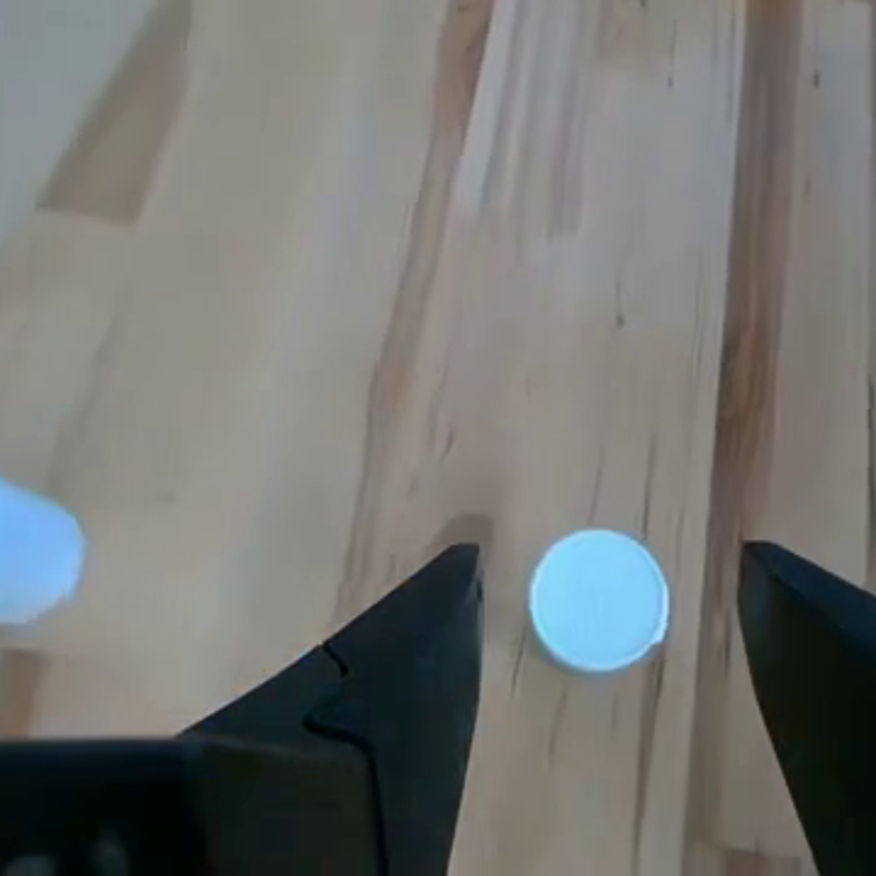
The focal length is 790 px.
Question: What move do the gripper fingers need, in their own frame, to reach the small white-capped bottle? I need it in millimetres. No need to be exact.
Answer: Roughly 1 mm left, 24 mm down and 32 mm forward.

